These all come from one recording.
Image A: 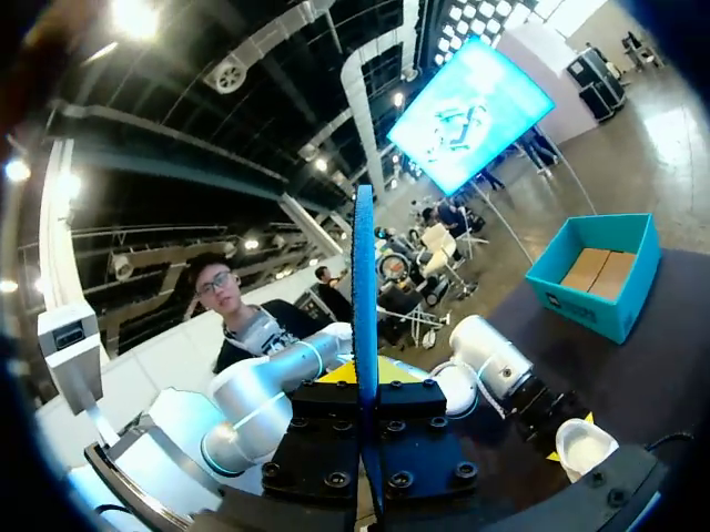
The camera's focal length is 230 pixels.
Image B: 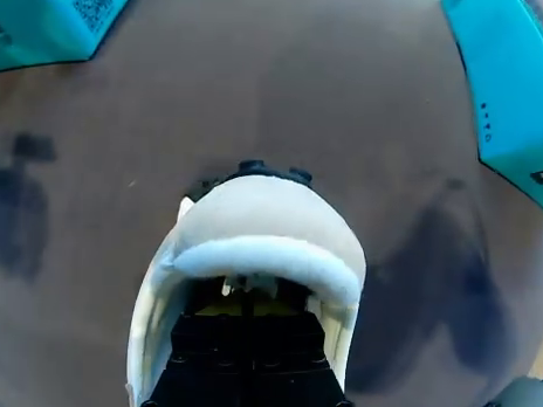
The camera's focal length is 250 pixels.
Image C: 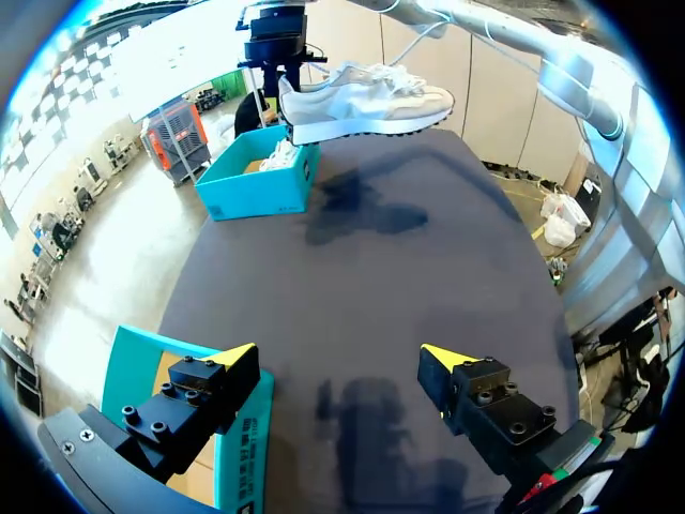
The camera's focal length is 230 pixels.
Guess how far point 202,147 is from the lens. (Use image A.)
~3.07m
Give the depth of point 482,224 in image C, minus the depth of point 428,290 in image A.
-3.16m
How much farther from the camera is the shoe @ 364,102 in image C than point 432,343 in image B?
0.08m
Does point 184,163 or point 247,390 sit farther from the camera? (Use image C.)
point 184,163
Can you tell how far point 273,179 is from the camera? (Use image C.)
~0.50m
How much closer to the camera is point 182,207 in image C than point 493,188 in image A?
2.99m
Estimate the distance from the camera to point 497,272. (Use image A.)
~2.69m
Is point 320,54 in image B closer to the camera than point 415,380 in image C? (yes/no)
yes
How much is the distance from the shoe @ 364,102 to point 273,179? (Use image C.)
~0.30m
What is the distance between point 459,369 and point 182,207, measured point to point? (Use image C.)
~3.01m
